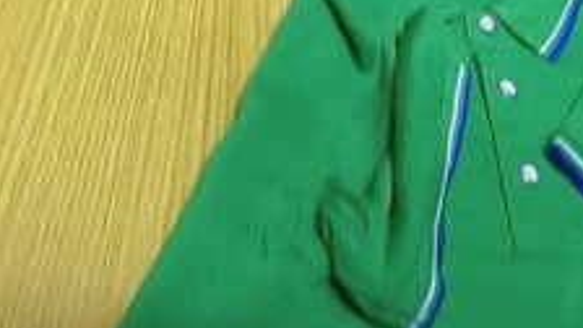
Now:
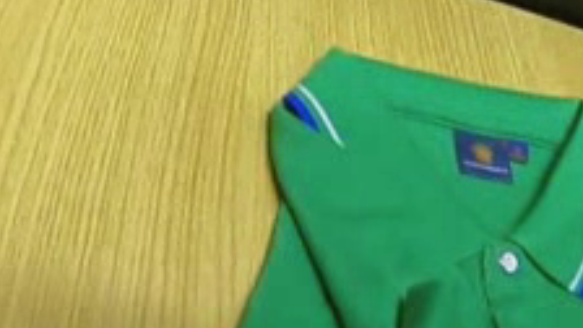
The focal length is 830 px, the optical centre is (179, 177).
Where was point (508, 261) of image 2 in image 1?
[486, 23]
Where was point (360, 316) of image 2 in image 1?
[365, 33]
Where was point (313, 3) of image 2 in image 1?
out of view
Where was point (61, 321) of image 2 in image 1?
[138, 32]
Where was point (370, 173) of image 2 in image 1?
out of view
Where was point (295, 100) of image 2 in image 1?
out of view
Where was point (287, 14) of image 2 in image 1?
out of view
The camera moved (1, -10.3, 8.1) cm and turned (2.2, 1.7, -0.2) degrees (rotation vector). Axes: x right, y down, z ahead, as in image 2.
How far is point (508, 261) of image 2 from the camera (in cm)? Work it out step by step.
Same point in image 1: (486, 23)
Lens distortion: too large to triangulate
Estimated depth ≈ 29.8 cm
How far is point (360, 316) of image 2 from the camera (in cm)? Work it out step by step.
Same point in image 1: (365, 33)
Lens distortion: too large to triangulate
Estimated depth ≈ 26.1 cm
